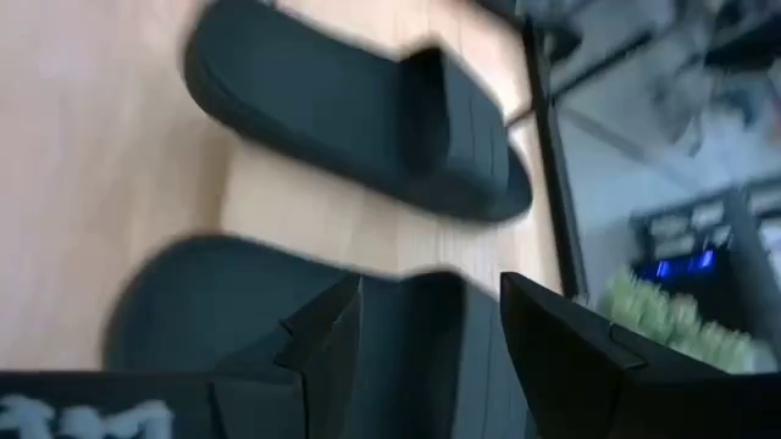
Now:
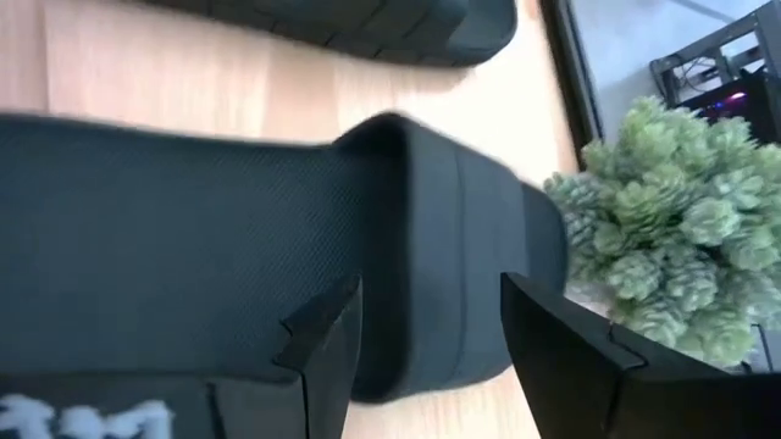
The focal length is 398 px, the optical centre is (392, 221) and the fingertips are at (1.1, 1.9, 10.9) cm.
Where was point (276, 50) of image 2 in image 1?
[366, 197]
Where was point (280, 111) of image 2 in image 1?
[359, 243]
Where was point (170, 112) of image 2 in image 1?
[288, 235]
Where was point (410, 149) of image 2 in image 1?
[459, 296]
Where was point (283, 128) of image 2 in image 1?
[361, 256]
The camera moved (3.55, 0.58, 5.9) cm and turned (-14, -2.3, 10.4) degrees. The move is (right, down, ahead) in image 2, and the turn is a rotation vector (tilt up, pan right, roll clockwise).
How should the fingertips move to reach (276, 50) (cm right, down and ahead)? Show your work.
Match in image 1: (366, 197)
Lens distortion: small
With the camera's turn undone = (366, 197) rotated by (14, 2.3, -10.4) degrees = (368, 101)
Disparity in x = 368 - 276 = 92 px
Pixels from centre = 368 - 392 = -24 px
Depth = (focal length * move right - pixels from centre * move ahead) / disparity = (398 * 3.55 - (-24) * 5.9) / 92 = (1412.9 - (-141.6)) / 92 = 1554.5 / 92 = 16.9 cm
Right of the camera = (x - centre x) * depth / focal length = (276 - 392) * 16.9 / 398 = -4.9 cm
Down from the camera = (y - centre y) * depth / focal length = (50 - 221) * 16.9 / 398 = -7.3 cm
From the fingertips = (right, down, depth) - fingertips = (-4.9, -7.3, 16.9) - (1.1, 1.9, 10.9) = (-6.0, -9.2, 6.0) cm
Would the fingertips close on that exact spot? no
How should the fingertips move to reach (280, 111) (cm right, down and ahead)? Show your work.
Match in image 1: (359, 243)
Lens distortion: small
With the camera's turn undone = (359, 243) rotated by (14, 2.3, -10.4) degrees = (370, 150)
Disparity in x = 370 - 280 = 90 px
Pixels from centre = 370 - 392 = -22 px
Depth = (focal length * move right - pixels from centre * move ahead) / disparity = (398 * 3.55 - (-22) * 5.9) / 90 = (1412.9 - (-129.8)) / 90 = 1542.7 / 90 = 17.1 cm
Right of the camera = (x - centre x) * depth / focal length = (280 - 392) * 17.1 / 398 = -4.8 cm
Down from the camera = (y - centre y) * depth / focal length = (111 - 221) * 17.1 / 398 = -4.7 cm
From the fingertips = (right, down, depth) - fingertips = (-4.8, -4.7, 17.1) - (1.1, 1.9, 10.9) = (-5.9, -6.6, 6.2) cm
Would the fingertips close on that exact spot? no
